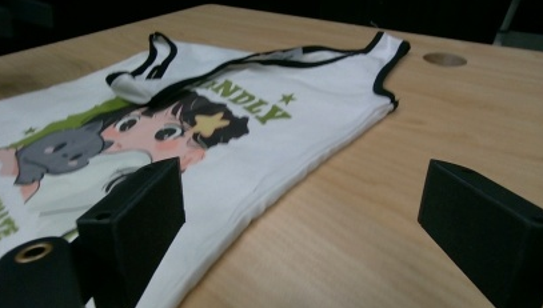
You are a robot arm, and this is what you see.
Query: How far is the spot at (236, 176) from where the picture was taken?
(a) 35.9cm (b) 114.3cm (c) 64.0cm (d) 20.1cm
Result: (d) 20.1cm
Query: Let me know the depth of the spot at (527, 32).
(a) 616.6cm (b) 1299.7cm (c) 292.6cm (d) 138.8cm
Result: (d) 138.8cm
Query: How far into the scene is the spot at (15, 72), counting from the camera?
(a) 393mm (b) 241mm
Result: (a) 393mm
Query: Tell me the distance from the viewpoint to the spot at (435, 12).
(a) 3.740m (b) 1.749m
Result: (b) 1.749m
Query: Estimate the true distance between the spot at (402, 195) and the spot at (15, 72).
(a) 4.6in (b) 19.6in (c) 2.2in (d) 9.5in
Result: (b) 19.6in
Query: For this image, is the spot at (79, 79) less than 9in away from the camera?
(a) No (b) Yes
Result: (a) No
